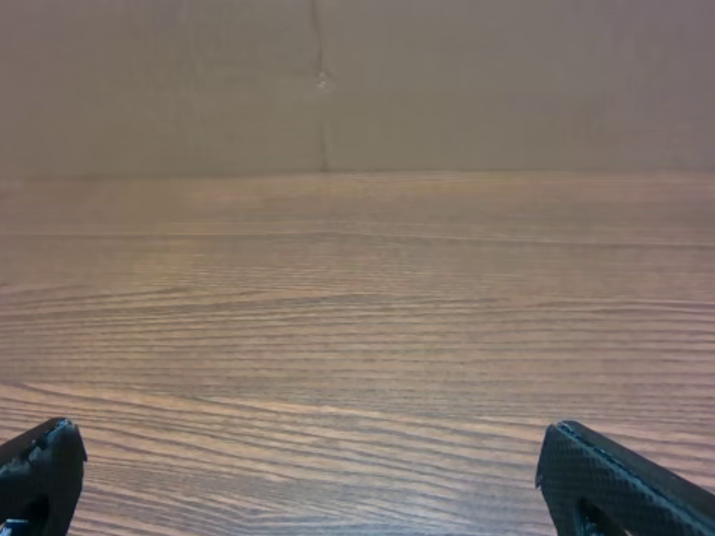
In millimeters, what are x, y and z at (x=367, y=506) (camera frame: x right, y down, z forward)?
(5, 125, 259)

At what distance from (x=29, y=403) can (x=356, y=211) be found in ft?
1.151

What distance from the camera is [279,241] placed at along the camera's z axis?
488 millimetres

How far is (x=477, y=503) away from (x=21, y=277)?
45.0 centimetres

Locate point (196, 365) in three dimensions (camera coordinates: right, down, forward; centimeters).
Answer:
(-11.7, 7.1, 34.7)

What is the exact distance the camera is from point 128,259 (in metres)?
0.471

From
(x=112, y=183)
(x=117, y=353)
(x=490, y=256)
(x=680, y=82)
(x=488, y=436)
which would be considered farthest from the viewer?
(x=112, y=183)

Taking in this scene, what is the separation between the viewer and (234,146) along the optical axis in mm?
612

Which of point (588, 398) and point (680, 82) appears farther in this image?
point (680, 82)

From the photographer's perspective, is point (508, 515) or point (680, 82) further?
point (680, 82)

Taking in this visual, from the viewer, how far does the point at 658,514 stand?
0.226 ft

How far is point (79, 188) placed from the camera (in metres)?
0.627

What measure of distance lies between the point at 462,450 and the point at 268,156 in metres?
0.447

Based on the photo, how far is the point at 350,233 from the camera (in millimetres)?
497

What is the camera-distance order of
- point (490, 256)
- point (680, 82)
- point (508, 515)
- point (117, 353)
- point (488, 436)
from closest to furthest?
point (508, 515) < point (488, 436) < point (117, 353) < point (490, 256) < point (680, 82)

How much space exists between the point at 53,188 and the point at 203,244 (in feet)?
1.002

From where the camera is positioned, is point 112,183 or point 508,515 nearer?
point 508,515

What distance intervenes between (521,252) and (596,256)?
0.200 ft

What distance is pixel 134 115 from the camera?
59.9 cm

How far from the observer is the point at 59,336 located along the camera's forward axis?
1.236 feet

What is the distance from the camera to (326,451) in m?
0.286

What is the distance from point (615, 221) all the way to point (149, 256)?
45.8cm

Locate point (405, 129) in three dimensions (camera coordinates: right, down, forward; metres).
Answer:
(0.055, -0.163, 0.585)
